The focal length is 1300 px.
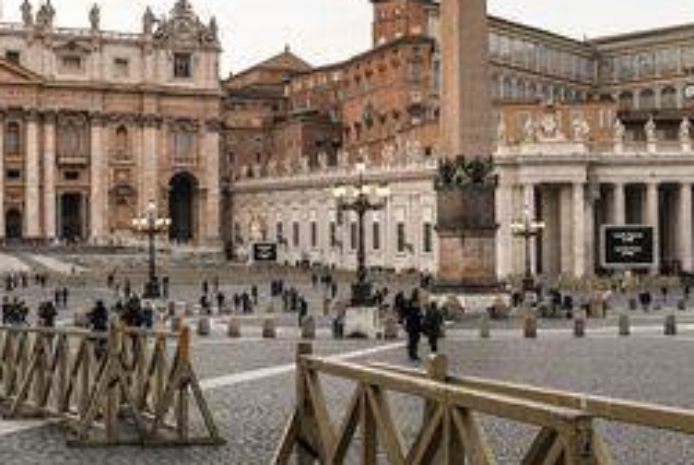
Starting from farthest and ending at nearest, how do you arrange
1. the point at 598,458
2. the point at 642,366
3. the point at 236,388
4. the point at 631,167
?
the point at 631,167, the point at 642,366, the point at 236,388, the point at 598,458

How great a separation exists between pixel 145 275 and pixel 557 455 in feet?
233

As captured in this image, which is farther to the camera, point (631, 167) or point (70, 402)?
point (631, 167)

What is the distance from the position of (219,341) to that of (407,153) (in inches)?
1915

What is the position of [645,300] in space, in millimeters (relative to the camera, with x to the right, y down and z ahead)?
(9288, 2063, 41540)

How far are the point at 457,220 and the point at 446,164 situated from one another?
2.06 meters

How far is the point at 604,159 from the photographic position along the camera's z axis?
210 feet

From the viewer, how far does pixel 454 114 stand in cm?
3249

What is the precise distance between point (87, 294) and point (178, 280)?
11.2 m

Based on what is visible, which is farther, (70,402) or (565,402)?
(70,402)

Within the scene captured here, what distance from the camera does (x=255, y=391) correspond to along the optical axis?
57.1 feet

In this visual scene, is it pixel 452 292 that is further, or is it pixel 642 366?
pixel 452 292

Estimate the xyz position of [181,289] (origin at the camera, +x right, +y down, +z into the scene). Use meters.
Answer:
(-7.59, 2.57, 59.49)

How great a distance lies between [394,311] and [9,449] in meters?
20.4

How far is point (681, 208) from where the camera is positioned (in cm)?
6466

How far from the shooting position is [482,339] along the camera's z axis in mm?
28290

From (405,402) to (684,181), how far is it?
2015 inches

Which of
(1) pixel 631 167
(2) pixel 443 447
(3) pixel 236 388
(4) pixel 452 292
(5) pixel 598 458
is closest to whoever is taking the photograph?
(5) pixel 598 458

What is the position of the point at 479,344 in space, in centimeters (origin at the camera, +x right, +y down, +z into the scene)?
(266, 223, 2675)

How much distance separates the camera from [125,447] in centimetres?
1223

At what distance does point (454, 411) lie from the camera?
6004mm

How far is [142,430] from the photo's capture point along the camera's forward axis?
12.3 metres

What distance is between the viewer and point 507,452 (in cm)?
1160
